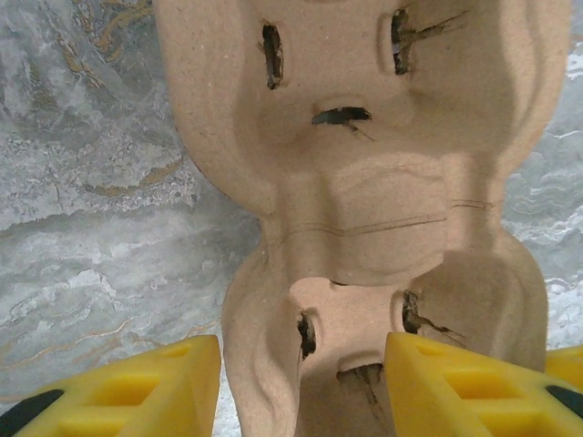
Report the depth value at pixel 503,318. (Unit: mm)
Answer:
122
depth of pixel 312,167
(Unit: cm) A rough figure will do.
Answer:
10
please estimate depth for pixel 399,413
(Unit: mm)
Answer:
83
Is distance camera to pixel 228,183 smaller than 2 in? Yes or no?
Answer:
no
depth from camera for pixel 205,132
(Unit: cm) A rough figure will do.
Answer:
8
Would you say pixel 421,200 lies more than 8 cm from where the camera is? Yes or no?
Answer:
yes
